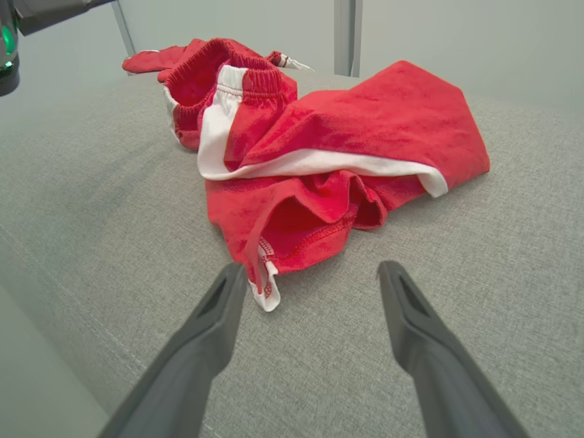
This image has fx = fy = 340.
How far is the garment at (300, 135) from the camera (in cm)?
22.2
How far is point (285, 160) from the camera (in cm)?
21.3
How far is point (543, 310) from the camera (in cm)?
16.3
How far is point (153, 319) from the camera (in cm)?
20.7
